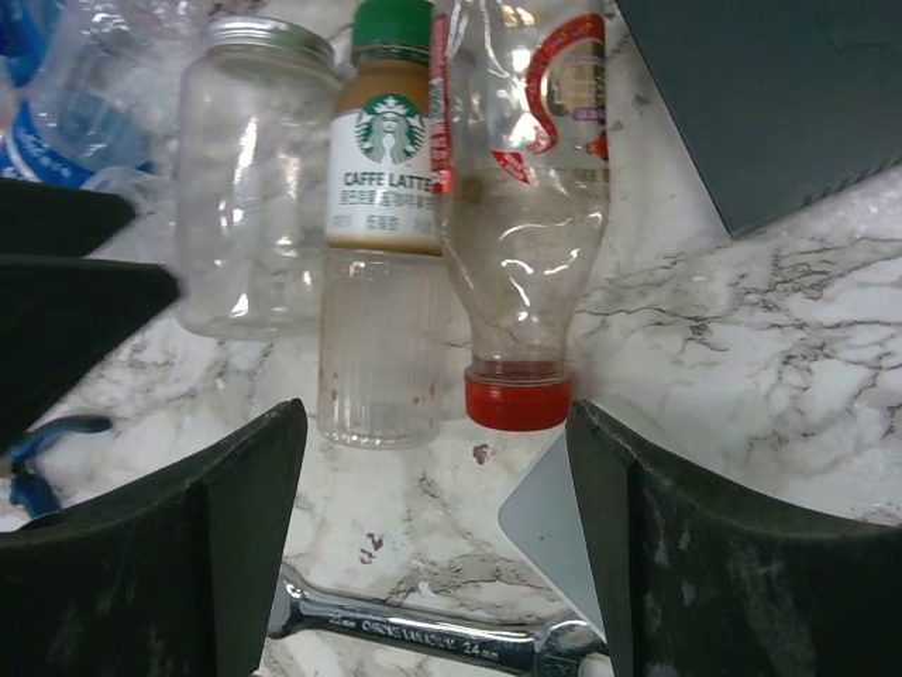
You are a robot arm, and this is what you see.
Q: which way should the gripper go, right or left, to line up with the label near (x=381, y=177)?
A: Left.
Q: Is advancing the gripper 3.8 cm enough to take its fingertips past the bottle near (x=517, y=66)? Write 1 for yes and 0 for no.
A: 0
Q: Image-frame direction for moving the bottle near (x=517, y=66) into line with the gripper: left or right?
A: Left.
